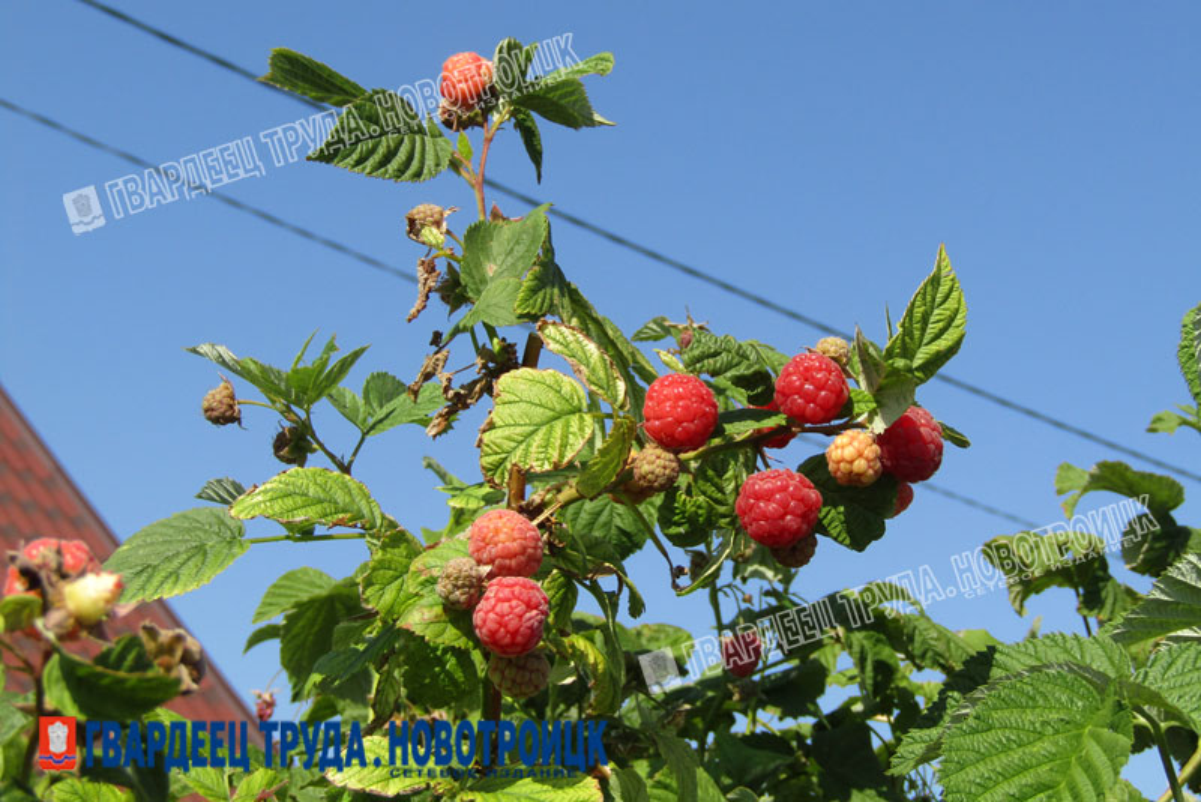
How wide is the red ripe raspberry located at column 778, row 506 from the gripper's point of view in m? Roughly is fine.
=> 0.02
The red ripe raspberry located at column 778, row 506 is how far from the camera in m? Roughly is fine.
=> 0.35
Measure the straight-line distance from the red ripe raspberry located at column 778, row 506 to the green raspberry leaf located at column 1000, row 670. (Unit: m) Roughly is fine.
=> 0.08
